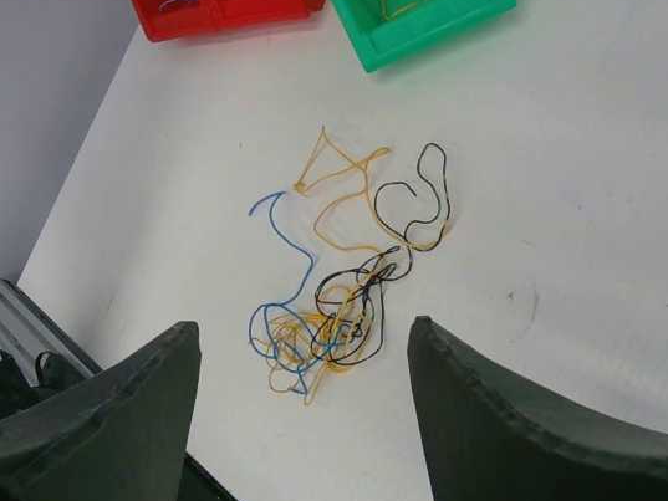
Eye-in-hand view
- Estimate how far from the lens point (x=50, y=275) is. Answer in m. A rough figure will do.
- 0.66 m.
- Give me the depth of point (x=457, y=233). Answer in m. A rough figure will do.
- 0.39 m.
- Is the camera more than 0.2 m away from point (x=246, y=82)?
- Yes.
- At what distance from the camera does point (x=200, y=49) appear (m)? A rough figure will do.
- 0.62 m.
